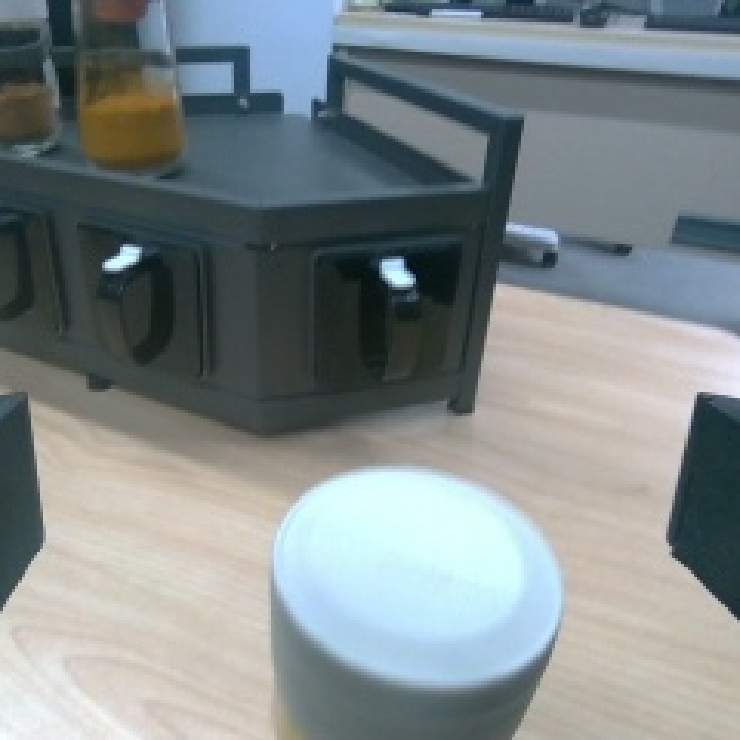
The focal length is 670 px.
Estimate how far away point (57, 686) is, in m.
0.26
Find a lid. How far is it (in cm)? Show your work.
Position in the image: (417, 568)
Endpoints: (275, 601), (562, 601)
Size in the image = 562 − 275 = 287 px
Actual size ≈ 5.5 cm
Depth = focal length × actual size ÷ size in the image = 670 × 5.5 ÷ 287 = 12.8 cm
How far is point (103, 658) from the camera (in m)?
0.27
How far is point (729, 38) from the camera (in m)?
1.27
